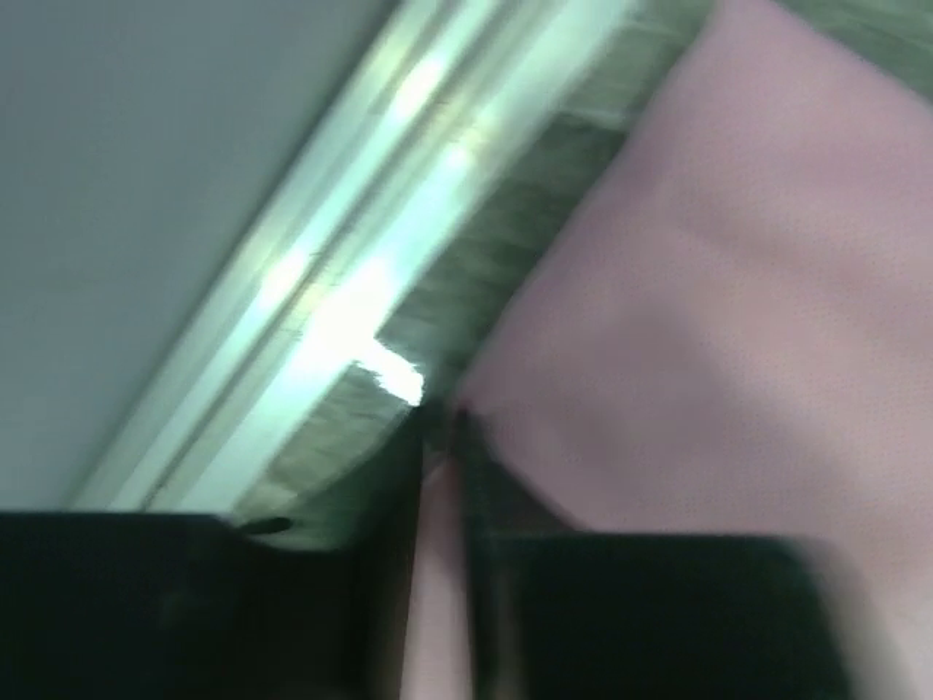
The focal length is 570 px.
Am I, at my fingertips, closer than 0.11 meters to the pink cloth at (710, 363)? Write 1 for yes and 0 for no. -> 1
